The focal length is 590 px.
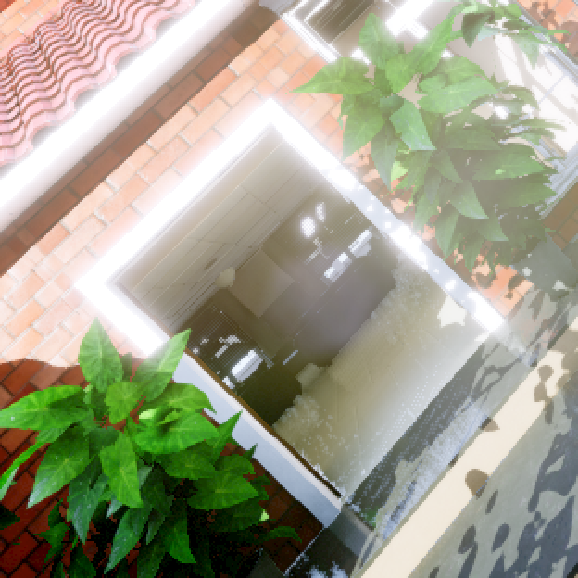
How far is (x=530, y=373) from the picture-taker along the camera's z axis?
10.1ft

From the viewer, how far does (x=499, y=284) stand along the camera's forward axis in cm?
401

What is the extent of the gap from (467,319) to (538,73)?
2.38m

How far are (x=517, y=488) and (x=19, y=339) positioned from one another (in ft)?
10.4

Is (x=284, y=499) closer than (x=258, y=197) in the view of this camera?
Yes

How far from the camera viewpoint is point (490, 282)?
158 inches

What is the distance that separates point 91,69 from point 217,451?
2663mm

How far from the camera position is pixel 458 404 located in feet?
11.8

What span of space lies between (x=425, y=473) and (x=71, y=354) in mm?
2363

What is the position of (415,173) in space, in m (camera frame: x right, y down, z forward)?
(0.66, -0.60, 2.98)

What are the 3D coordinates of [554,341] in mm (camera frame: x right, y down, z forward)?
(1417, 284, 3048)

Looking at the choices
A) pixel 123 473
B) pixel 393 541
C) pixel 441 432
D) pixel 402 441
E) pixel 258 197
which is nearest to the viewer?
pixel 123 473

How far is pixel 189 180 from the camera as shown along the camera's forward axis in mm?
4116

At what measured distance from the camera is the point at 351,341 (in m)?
10.3

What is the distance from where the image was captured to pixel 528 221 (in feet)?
10.3

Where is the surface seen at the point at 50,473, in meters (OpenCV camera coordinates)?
(-0.89, 0.69, 2.76)

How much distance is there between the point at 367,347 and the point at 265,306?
8060mm

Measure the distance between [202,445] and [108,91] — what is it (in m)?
2.23

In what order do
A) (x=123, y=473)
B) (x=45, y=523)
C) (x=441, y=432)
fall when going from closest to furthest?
(x=123, y=473), (x=441, y=432), (x=45, y=523)

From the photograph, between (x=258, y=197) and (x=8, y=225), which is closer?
(x=8, y=225)

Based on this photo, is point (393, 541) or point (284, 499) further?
point (284, 499)

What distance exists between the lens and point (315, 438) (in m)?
6.65

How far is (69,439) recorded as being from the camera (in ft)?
9.13
